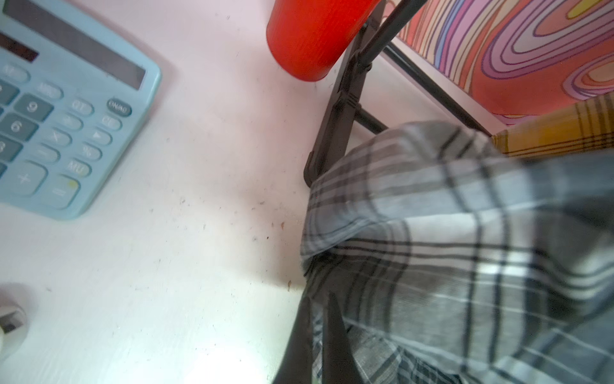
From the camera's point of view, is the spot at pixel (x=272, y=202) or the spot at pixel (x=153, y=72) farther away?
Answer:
The spot at pixel (x=272, y=202)
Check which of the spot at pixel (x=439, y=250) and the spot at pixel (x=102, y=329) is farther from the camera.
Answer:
The spot at pixel (x=102, y=329)
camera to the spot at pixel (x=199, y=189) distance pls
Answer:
Approximately 222 mm
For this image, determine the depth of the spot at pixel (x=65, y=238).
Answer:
Approximately 172 mm
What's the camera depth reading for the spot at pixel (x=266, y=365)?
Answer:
Approximately 217 mm
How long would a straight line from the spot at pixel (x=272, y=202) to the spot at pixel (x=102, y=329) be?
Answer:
Approximately 174 mm
